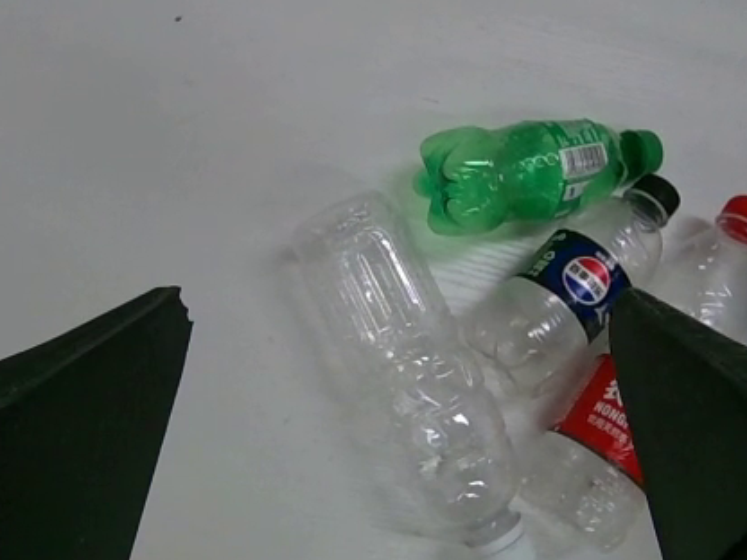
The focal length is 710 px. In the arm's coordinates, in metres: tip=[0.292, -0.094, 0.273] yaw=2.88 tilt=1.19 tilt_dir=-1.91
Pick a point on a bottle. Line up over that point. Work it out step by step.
Bottle: pixel (376, 295)
Spot straight below the gripper: (327, 387)
Gap right in the picture ≈ 0.026 m
Gap up in the picture ≈ 0.054 m
Picture right, in the arm's axes = (cos(yaw), sin(yaw)) = (cos(2.88), sin(2.88)) = (-0.966, 0.259)
Picture up, in the arm's axes = (-sin(yaw), cos(yaw)) = (-0.259, -0.966)
Move = gap right * picture right + gap up * picture up = 0.026 * (-0.966, 0.259) + 0.054 * (-0.259, -0.966) = (-0.039, -0.045) m
Target = tip + move = (0.292, -0.094) + (-0.039, -0.045) = (0.253, -0.139) m
Distance to move = sqrt((-0.039)^2 + (-0.045)^2) = 0.060 m
Lined up to begin with (within 0.02 m)? 0.060 >= 0.02, so no
